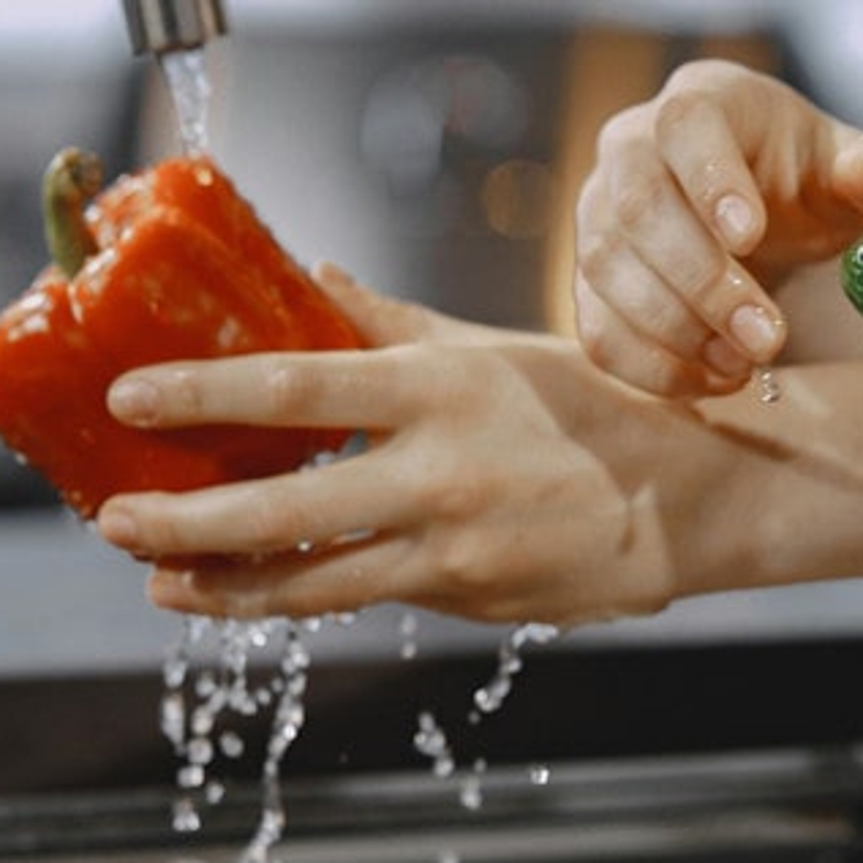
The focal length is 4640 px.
How far away from the viewer does the surface at (673, 423) sit, in centimetres? Reply in plain English.

The range from the camera to the surface at (673, 423) is 140 cm.

Looking at this photo, what's the depth of the red bell pepper near (145, 314), in centimetres? Reply in plain English.

Measured from the camera, the red bell pepper near (145, 314) is 131 cm away.

How far from the camera would you say the surface at (837, 472) is, in centimetres? Reply in plain English.

Judging by eye, the surface at (837, 472) is 142 cm from the camera.

Estimate depth: the surface at (845, 420). (in centimetres) Reply in plain English.

The surface at (845, 420) lies at roughly 143 cm from the camera.

What is the distance between the camera and the surface at (562, 450), in centimetres? Reply in plain English.

Relative to the camera, the surface at (562, 450) sits at a depth of 137 cm.

